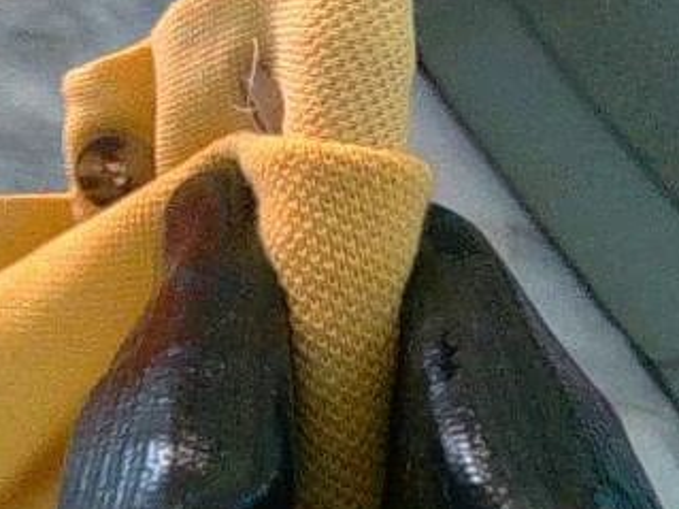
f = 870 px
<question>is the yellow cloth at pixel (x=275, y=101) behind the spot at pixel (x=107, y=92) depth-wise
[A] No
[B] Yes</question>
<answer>[A] No</answer>
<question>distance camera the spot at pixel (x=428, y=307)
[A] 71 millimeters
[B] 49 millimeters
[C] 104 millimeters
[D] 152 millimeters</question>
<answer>[A] 71 millimeters</answer>
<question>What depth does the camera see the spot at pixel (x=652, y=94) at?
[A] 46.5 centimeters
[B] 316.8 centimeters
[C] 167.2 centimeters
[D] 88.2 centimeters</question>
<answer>[D] 88.2 centimeters</answer>
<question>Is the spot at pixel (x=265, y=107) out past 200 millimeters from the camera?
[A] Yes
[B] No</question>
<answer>[B] No</answer>
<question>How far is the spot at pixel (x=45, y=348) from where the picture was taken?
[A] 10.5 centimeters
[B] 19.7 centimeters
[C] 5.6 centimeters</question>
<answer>[A] 10.5 centimeters</answer>
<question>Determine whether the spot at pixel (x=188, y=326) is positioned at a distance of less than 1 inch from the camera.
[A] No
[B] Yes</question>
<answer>[A] No</answer>
